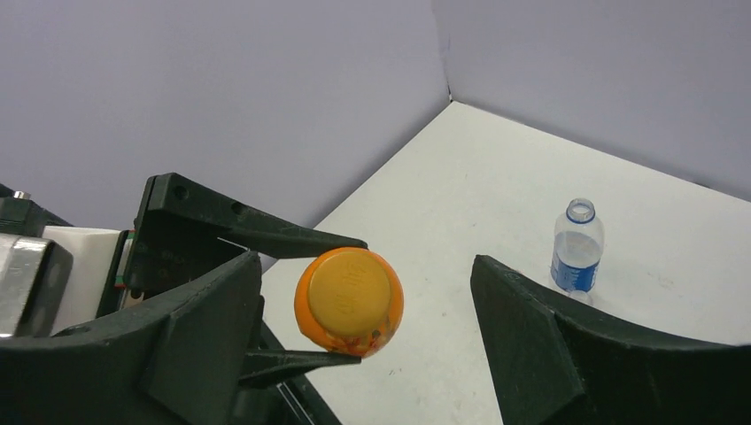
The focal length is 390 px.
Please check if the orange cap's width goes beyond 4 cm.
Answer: Yep
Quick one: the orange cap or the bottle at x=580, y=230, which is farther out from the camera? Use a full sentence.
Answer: In this photo, of the bottle at x=580, y=230 and the orange cap, the more distant one is the bottle.
